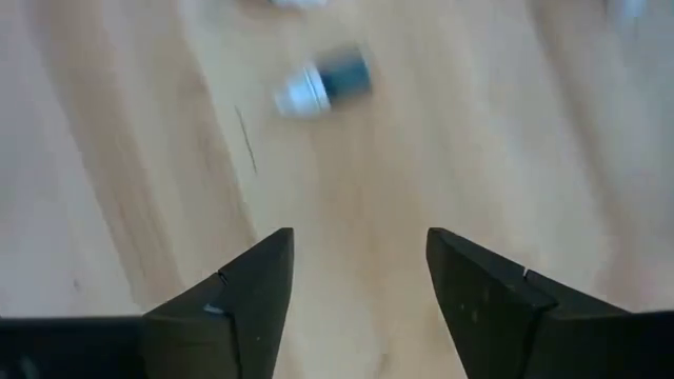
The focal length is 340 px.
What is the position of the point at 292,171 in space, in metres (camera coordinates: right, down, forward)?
(-0.023, -0.009, 0.179)

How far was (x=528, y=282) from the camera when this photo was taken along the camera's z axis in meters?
0.07

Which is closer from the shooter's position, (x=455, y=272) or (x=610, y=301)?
(x=455, y=272)

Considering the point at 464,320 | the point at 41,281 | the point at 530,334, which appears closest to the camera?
the point at 530,334

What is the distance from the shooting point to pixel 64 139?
0.583ft

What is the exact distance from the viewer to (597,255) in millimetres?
180

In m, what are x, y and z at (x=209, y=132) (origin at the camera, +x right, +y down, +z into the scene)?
(-0.066, -0.030, 0.179)

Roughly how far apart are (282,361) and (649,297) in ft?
0.64

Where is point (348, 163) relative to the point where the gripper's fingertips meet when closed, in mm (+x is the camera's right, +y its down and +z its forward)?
(-4, -32, 71)

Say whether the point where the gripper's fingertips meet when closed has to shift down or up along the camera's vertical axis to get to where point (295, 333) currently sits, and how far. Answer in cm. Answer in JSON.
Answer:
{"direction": "down", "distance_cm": 5.6}

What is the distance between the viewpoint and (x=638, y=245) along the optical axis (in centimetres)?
18.0

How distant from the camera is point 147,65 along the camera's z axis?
0.18m

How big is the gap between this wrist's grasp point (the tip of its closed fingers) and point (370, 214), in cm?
7.1

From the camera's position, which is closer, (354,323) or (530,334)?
(530,334)

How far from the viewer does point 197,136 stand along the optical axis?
179 millimetres

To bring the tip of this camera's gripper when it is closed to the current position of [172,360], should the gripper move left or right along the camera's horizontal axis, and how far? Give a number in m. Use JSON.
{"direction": "left", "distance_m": 0.030}

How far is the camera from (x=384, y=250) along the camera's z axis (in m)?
0.18

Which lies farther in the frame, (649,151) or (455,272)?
(649,151)

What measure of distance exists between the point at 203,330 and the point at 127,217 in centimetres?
15.7

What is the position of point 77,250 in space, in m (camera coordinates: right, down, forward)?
(-0.134, 0.032, 0.176)

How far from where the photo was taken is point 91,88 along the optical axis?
0.587ft

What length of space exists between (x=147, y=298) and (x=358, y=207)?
119 millimetres

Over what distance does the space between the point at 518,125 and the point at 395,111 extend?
0.218ft

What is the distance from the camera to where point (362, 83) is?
181 millimetres

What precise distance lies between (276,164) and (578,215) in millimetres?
162

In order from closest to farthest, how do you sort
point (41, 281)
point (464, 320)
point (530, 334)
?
point (530, 334)
point (464, 320)
point (41, 281)
